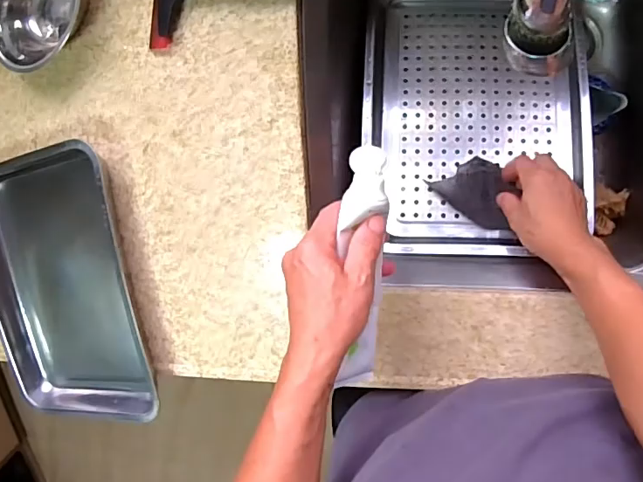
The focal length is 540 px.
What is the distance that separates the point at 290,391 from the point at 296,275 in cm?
8.9

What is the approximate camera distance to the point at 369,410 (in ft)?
1.86

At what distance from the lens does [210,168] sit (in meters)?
0.56

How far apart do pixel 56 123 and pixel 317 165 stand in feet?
1.09

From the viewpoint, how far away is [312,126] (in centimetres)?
54.2

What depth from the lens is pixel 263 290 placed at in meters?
0.59

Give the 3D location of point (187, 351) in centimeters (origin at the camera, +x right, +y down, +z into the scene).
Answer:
(-16.5, 12.9, 63.7)

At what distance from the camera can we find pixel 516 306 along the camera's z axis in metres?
0.52

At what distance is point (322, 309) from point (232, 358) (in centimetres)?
26.1

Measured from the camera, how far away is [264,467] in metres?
0.37

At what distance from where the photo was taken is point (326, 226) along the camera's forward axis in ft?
1.40

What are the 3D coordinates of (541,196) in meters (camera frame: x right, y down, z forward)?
(0.208, -0.048, 0.488)

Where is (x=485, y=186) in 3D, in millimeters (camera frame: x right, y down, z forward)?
(181, -64, 586)

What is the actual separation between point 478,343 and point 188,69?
0.42 meters

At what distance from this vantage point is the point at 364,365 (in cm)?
49.3

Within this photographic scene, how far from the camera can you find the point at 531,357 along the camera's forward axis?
530 millimetres
